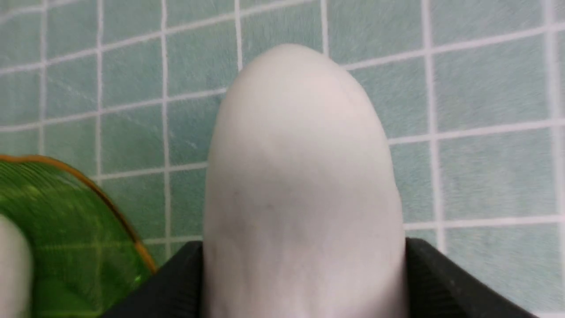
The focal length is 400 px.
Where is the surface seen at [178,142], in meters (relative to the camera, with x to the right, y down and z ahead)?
(-0.062, -0.013, 0.223)

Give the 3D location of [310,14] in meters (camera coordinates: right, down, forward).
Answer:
(0.010, -0.078, 0.206)

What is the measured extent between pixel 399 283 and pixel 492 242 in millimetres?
86

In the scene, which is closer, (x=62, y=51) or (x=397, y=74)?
(x=397, y=74)

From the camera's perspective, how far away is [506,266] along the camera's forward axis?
165 mm

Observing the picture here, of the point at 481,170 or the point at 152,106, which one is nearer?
the point at 481,170

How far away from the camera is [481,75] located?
0.176m

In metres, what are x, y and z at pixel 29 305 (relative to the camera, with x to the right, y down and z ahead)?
(-0.152, 0.081, 0.233)

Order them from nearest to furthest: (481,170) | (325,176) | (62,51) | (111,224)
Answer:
(325,176)
(481,170)
(111,224)
(62,51)

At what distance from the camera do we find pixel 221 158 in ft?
0.334

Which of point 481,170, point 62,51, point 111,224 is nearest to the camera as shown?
point 481,170

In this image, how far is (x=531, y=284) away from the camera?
0.530 ft

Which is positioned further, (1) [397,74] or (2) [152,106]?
(2) [152,106]

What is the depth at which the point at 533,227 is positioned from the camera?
0.536 ft

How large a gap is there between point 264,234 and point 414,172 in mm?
109

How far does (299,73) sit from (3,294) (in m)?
0.206

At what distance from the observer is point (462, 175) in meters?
0.174

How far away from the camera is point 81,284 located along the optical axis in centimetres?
23.0

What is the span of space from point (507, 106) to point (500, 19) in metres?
0.039

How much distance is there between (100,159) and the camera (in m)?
0.239

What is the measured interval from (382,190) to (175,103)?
0.520 ft

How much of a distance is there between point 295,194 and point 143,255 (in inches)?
4.45

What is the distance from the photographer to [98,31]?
253 millimetres
